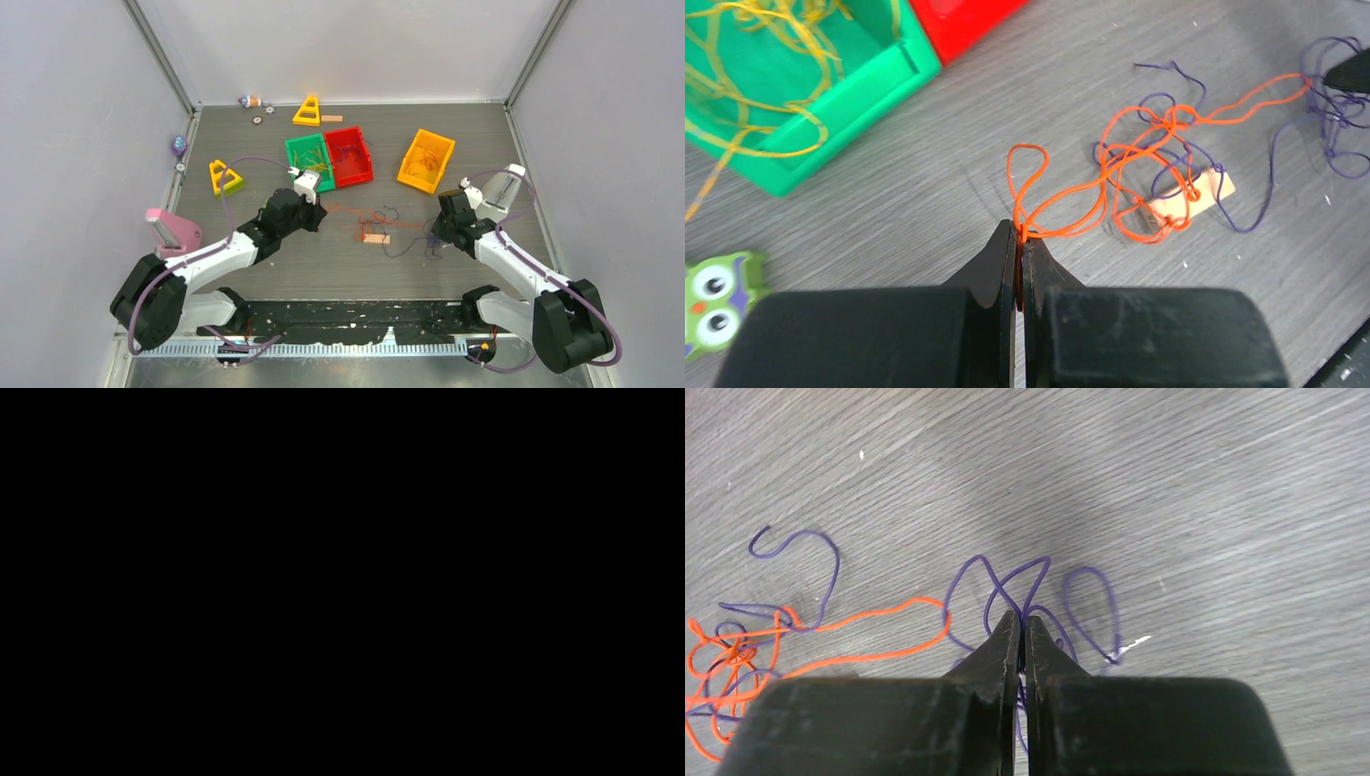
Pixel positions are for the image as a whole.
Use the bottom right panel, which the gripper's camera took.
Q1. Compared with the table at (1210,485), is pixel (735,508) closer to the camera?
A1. No

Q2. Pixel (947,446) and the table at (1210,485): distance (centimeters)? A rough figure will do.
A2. I get 12 centimeters.

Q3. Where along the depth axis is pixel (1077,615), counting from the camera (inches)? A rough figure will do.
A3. Estimated at 7 inches.

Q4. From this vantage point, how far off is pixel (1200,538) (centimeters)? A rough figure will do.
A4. Approximately 15 centimeters.

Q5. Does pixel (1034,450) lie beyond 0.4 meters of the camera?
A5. No

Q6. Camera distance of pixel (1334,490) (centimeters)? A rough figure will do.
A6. The depth is 13 centimeters.

